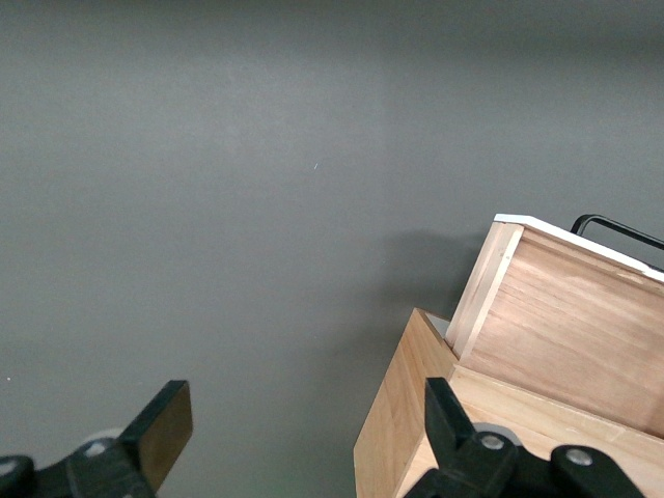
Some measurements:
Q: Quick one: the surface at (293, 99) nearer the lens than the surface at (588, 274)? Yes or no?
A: No
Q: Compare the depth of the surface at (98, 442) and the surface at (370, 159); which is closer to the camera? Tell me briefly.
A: The surface at (98, 442), by the look of it.
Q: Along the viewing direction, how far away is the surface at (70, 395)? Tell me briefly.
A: I'd say 638 millimetres.
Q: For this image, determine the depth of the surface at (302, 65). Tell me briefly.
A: 548 millimetres or so.
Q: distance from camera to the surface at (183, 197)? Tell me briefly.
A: It's 580 millimetres away.
